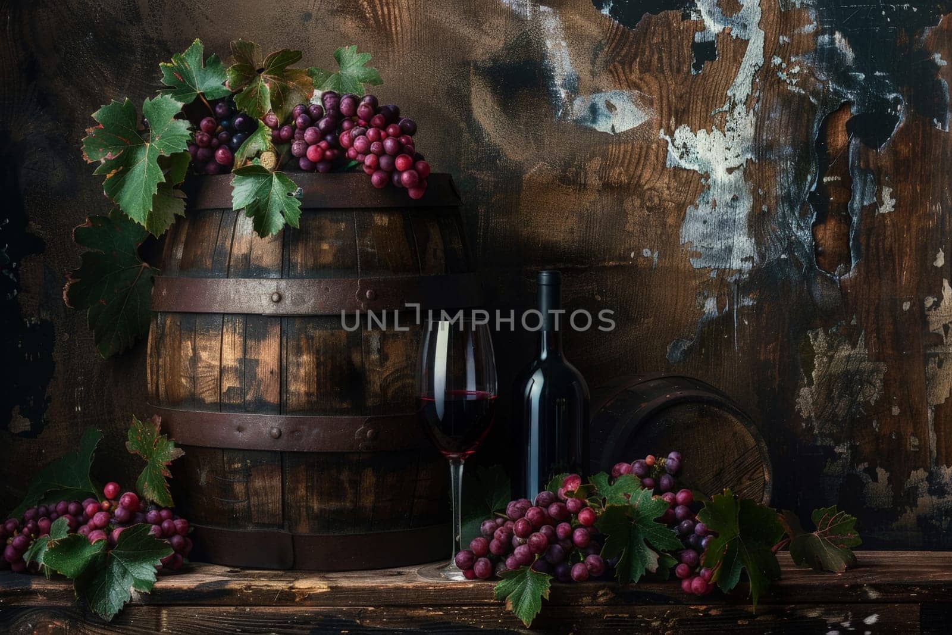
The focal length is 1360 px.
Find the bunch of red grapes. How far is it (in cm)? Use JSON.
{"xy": [579, 536], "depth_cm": 128.9}
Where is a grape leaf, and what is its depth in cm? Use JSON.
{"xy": [112, 281], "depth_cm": 152.2}
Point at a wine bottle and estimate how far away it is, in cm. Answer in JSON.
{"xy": [551, 403], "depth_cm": 140.3}
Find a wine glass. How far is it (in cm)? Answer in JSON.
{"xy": [457, 401], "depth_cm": 129.3}
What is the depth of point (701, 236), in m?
1.630
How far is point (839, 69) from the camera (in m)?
1.619
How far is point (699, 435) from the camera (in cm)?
145.2
